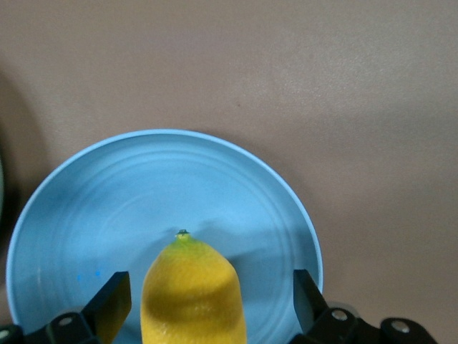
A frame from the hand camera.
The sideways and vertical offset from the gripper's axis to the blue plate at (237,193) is 1.5 cm to the right and 4.4 cm up.
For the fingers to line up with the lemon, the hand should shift 1.0 cm to the left.
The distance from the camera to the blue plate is 18.5 cm.
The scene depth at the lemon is 14.4 cm.
